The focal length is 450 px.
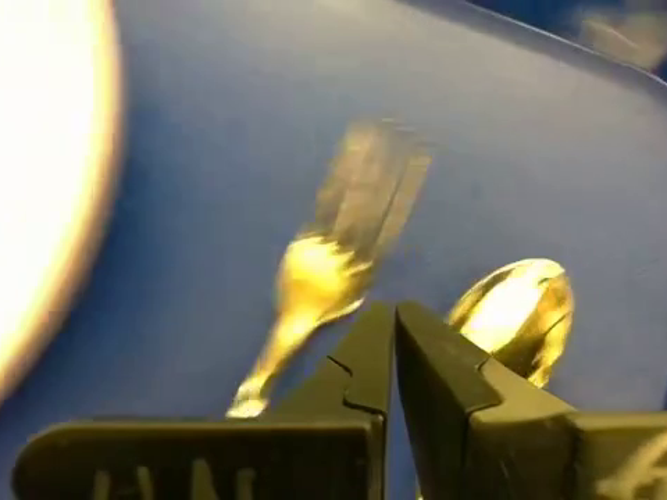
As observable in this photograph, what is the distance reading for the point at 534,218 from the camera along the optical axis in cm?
14.6

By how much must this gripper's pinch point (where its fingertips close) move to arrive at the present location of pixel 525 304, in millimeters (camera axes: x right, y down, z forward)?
(37, -2, 16)

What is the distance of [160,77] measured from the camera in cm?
16.5

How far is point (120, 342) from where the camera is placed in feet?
0.484

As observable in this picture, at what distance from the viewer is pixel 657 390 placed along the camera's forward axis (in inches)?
5.15

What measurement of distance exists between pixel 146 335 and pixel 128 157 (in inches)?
2.44

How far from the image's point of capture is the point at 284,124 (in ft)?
0.523

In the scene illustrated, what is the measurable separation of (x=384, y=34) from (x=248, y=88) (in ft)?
0.176

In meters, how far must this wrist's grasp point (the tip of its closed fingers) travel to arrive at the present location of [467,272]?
0.045

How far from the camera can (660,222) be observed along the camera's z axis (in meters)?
0.141

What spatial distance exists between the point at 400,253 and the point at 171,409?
8.6 cm

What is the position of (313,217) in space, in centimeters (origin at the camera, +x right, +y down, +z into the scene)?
(-0.6, -1.1, 15.1)

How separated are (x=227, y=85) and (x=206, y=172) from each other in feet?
0.111

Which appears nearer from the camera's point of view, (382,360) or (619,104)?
(382,360)

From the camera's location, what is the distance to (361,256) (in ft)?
0.480

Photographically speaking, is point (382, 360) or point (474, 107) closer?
point (382, 360)

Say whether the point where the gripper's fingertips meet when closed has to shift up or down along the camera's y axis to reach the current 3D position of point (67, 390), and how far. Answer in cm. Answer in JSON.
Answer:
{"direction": "down", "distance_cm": 2.6}

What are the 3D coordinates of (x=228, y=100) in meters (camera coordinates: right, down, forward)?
(-0.037, -0.053, 0.163)

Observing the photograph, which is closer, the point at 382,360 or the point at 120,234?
the point at 382,360

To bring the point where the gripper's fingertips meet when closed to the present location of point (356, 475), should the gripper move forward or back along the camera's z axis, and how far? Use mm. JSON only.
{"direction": "back", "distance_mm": 73}

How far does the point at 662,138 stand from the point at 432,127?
0.078 metres

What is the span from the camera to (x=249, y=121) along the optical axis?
15.9 cm

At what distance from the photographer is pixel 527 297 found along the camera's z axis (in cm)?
12.5

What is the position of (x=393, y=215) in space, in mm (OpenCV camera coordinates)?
(20, -11, 149)
